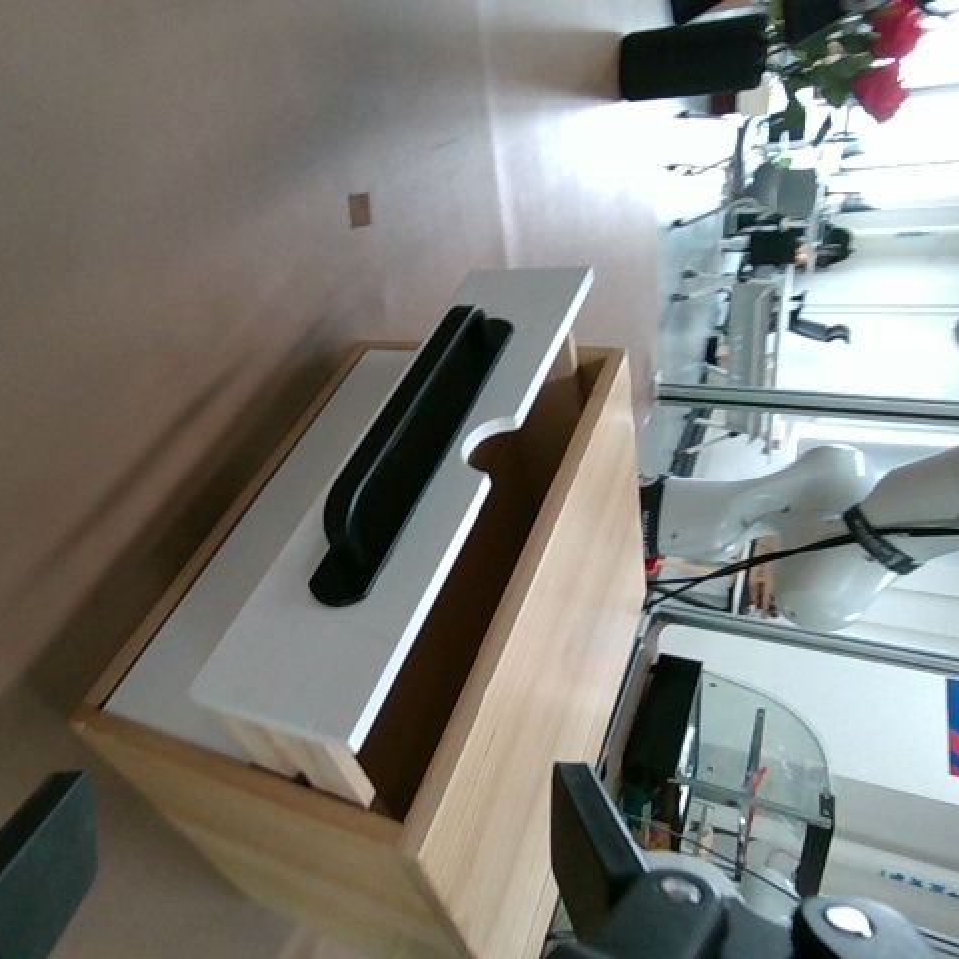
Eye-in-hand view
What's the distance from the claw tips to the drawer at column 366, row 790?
The gap is 17 cm.
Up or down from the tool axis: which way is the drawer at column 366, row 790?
Shift down.
